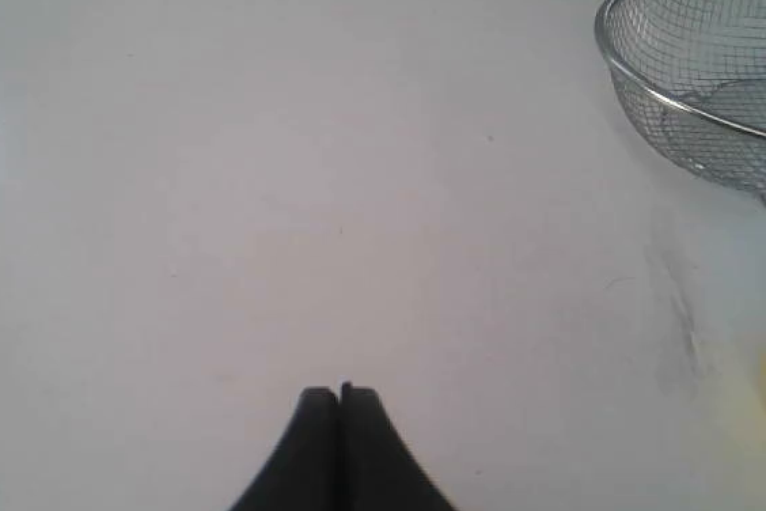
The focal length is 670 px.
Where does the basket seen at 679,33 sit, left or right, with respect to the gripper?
right
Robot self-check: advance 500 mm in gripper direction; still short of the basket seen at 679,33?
no
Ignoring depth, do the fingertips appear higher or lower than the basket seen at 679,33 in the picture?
lower
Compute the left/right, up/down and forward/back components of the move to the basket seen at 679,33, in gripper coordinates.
right by 217 mm, up by 55 mm, forward by 343 mm
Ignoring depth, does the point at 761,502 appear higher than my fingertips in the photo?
no
